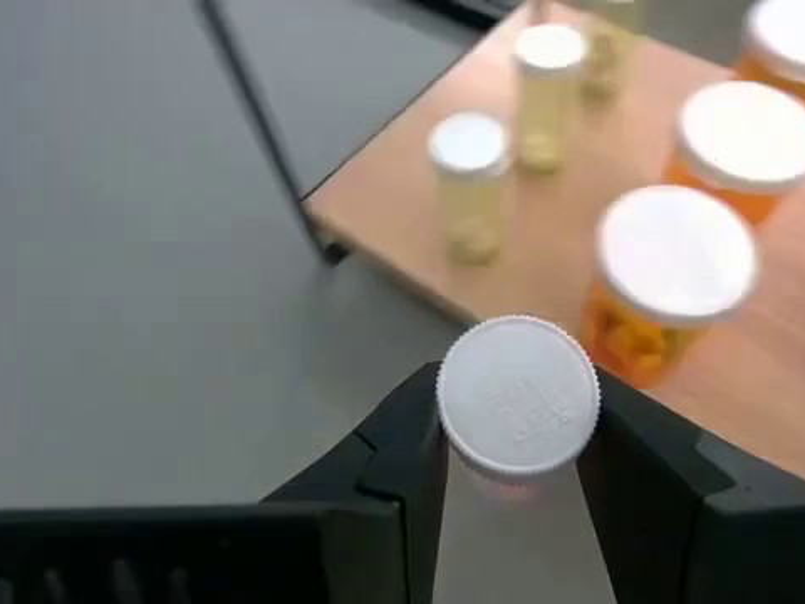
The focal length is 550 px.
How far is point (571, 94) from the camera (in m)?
0.22
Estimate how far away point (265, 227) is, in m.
0.30
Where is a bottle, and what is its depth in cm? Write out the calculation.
Position in the image: (519, 400)
Edges: (518, 316), (518, 482)
Size in pixels = 482 − 316 = 166 px
True size ≈ 2.7 cm
Depth = focal length × true size / size in pixels = 550 × 2.7 / 166 = 8.9 cm
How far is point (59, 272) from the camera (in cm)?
28.8
